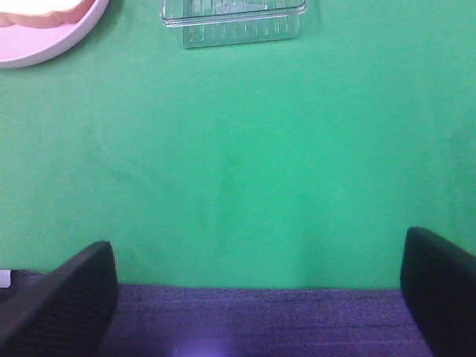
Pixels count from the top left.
Input: If this image were displayed mirrored, would the part of the plate at pixel (x=25, y=45) show up on the right or left half?
Output: Right
Input: If you covered the half of the photo that doesn't show the part of the plate at pixel (x=25, y=45), which half would stay visible, left or right?
Output: Left
Input: To drag the bread at pixel (x=28, y=5) toward the middle of the image, which side of it do you hold, right or left?
Output: Right
